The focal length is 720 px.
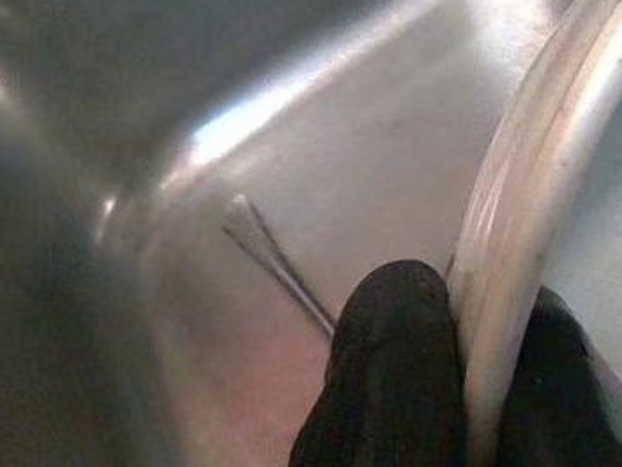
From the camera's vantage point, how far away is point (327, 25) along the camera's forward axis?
13.79 inches

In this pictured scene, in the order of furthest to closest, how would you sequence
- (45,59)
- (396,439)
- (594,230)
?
(45,59) > (594,230) > (396,439)

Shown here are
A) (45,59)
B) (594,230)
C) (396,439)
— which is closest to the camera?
(396,439)

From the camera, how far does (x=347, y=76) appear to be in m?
0.355

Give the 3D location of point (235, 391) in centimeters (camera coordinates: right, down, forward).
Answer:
(-2.9, 6.3, 28.9)

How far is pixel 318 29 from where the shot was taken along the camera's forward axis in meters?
0.349

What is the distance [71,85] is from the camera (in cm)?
30.6

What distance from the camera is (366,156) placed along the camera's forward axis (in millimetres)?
329

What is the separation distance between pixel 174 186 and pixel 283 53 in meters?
0.082

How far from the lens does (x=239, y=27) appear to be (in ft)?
1.101

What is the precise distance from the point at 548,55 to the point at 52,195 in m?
0.261

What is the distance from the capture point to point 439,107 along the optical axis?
1.083 feet

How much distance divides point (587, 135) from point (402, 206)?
24.9 cm

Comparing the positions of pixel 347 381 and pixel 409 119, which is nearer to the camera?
pixel 347 381

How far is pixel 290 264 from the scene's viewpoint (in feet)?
1.020

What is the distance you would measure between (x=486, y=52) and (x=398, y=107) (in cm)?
5.0

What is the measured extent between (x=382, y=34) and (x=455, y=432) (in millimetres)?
317

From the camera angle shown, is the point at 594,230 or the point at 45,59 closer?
the point at 594,230

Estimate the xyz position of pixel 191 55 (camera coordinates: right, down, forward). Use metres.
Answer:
(-0.053, -0.080, 0.333)

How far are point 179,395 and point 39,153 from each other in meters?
0.111

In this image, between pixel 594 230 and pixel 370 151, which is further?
pixel 370 151

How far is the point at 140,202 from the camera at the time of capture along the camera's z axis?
331 millimetres

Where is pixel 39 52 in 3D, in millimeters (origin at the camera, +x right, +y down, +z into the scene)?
(-105, -71, 295)
